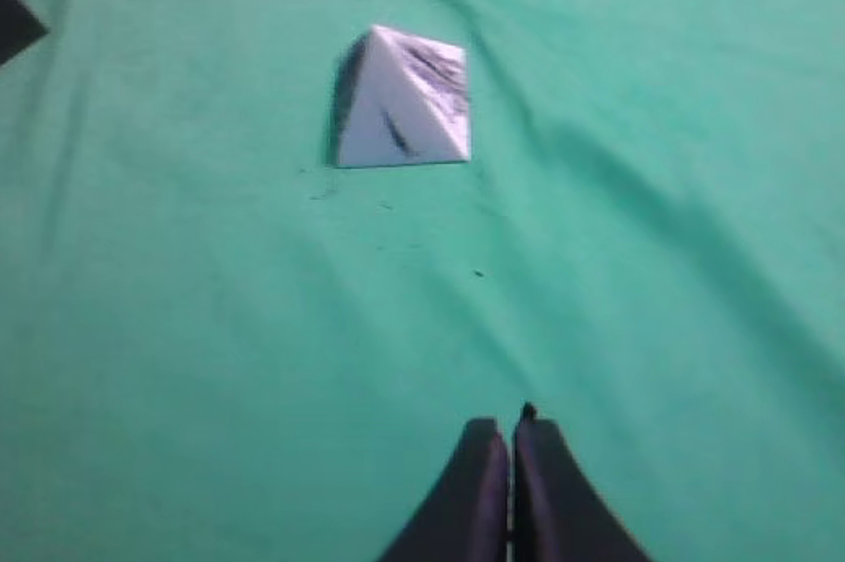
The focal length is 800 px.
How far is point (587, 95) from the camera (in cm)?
37.9
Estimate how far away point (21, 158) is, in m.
0.363
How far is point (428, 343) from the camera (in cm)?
33.0
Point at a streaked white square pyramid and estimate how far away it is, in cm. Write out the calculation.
Position in the image: (411, 114)
Edge pixels: (404, 33), (404, 164)
Span in pixels = 164 - 33 = 131 px
Actual span ≈ 5.8 cm
Distance from the camera = focal length * actual span / span in pixels = 800 * 5.8 / 131 = 35.4 cm
